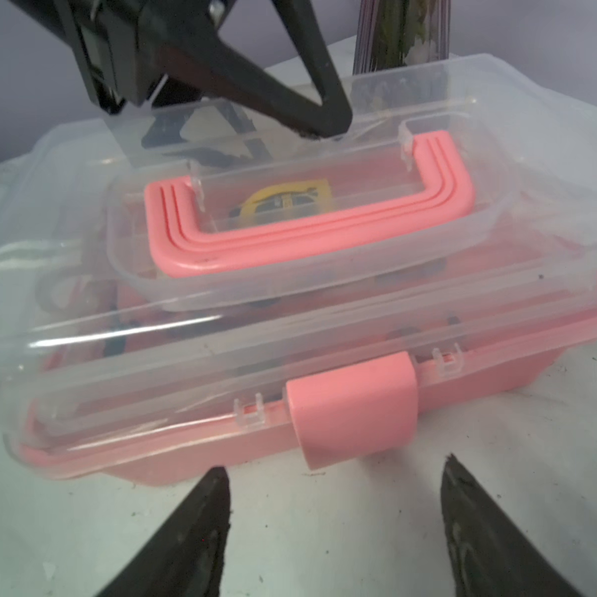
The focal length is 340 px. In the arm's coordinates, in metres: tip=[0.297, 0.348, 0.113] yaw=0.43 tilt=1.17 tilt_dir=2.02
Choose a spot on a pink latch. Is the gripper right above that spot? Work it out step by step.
Pink latch: pixel (352, 407)
Spot straight below the gripper: (337, 535)
Offset right in the picture ≈ 0.006 m
Offset up in the picture ≈ 0.025 m
Picture right, in the arm's axes = (cos(yaw), sin(yaw)) = (cos(0.43), sin(0.43)) = (0.909, 0.417)
Picture up, in the arm's axes = (-sin(yaw), cos(yaw)) = (-0.417, 0.909)
Move = offset right · picture right + offset up · picture up = 0.006 · (0.909, 0.417) + 0.025 · (-0.417, 0.909) = (-0.005, 0.025) m
New position = tip + move = (0.297, 0.348) + (-0.005, 0.025) = (0.292, 0.373) m
Length of the move = √((-0.005)² + 0.025²) = 0.025 m
Lined up (within 0.02 m)? 0.025 ≥ 0.02, so no
